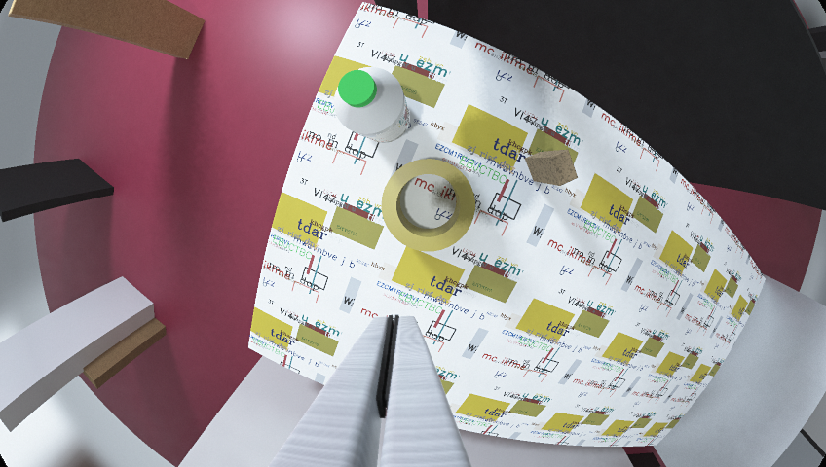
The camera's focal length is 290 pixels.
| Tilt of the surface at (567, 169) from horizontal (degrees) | 0° |
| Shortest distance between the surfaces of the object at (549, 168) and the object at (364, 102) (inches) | 6.4 inches |
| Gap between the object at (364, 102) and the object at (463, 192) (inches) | 1.5 inches |
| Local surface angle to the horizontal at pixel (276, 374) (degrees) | 90° |
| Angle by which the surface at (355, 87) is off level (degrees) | 0° |
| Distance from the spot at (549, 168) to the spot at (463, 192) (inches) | 4.2 inches |
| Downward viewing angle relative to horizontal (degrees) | 76° |
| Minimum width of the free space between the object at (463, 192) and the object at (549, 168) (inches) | 3.5 inches |
